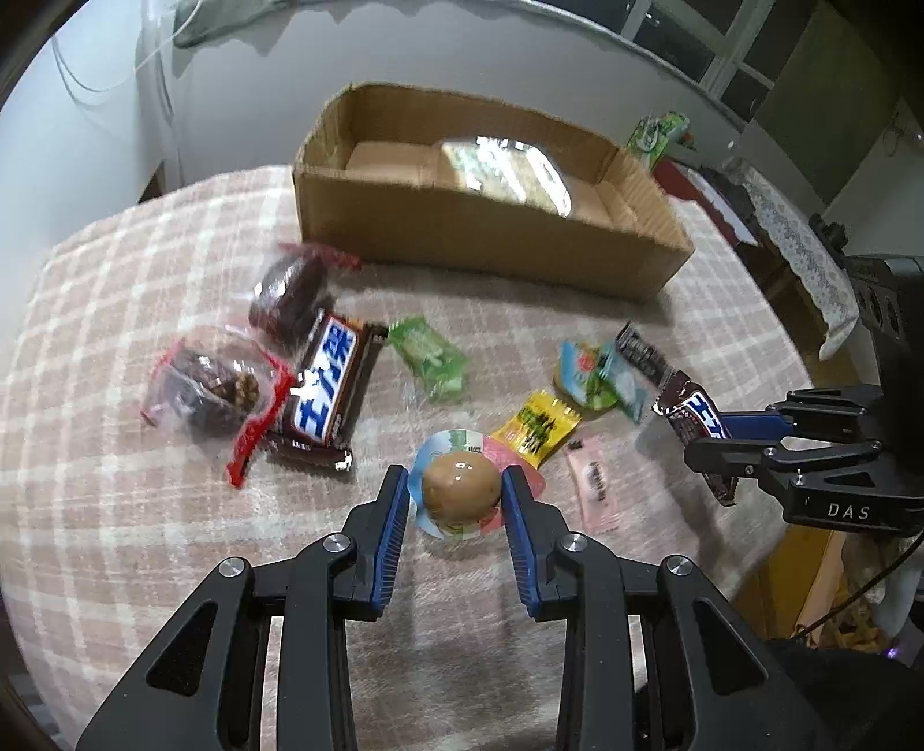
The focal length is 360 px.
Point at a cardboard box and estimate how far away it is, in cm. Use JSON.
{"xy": [376, 194], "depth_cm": 15.0}
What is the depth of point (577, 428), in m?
0.179
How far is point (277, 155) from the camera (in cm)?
53.5
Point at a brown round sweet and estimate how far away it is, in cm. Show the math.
Pixel: (460, 480)
Endpoints: (461, 450), (461, 523)
Span in pixels = 523 - 450 = 73 px
Physical span ≈ 2.5 cm
Depth = focal length * physical span / span in pixels = 360 * 2.5 / 73 = 12.3 cm
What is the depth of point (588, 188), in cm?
29.8
